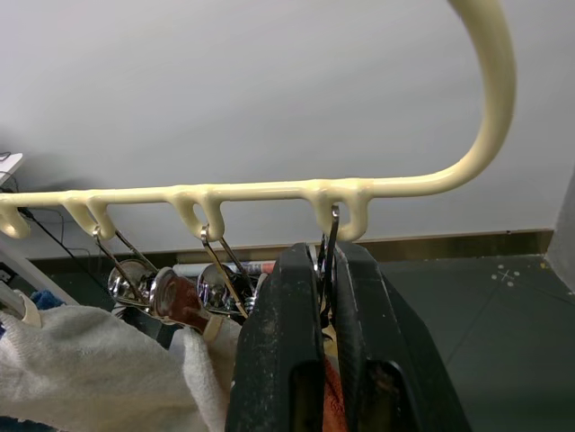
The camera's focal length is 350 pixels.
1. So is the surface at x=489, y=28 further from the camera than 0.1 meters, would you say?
No
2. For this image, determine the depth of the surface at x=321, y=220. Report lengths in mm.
109 millimeters
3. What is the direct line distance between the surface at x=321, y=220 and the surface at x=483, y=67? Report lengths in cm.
5.8 centimeters
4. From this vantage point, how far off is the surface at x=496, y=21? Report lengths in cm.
6.9 centimeters
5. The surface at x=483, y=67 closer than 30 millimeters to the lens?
No
